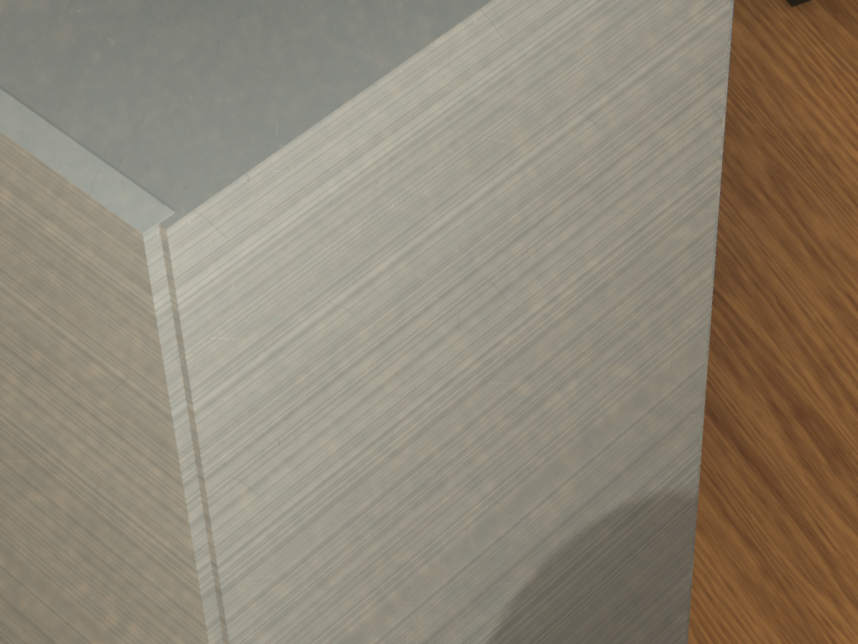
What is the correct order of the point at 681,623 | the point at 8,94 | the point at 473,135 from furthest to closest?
the point at 681,623 → the point at 473,135 → the point at 8,94

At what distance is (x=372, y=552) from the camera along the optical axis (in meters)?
0.991

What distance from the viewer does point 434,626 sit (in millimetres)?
1064

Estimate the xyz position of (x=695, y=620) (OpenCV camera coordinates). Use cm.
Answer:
(23.9, 26.8, 227.9)

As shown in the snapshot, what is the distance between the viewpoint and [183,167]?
804 millimetres

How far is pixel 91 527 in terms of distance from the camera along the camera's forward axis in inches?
37.83

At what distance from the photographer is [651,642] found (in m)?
1.251

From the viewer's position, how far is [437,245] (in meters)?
0.910

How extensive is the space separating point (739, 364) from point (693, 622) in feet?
1.039

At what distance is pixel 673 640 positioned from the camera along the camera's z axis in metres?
1.271

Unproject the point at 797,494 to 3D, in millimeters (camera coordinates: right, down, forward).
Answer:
(345, 162, 2374)

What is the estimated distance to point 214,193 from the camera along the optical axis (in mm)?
796

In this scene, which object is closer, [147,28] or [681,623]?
[147,28]

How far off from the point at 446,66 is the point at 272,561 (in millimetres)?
203

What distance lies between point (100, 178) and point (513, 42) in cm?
16.2

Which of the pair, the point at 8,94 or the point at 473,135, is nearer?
the point at 8,94

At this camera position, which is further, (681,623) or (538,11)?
(681,623)

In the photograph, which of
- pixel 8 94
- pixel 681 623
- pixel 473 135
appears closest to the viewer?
pixel 8 94

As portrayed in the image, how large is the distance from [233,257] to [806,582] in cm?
156.0

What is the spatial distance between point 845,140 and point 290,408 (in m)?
1.887

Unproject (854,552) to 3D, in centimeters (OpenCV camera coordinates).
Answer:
(39.0, 21.1, 232.5)

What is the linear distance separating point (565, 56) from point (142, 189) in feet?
0.610

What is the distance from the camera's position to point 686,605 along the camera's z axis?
126.0 centimetres
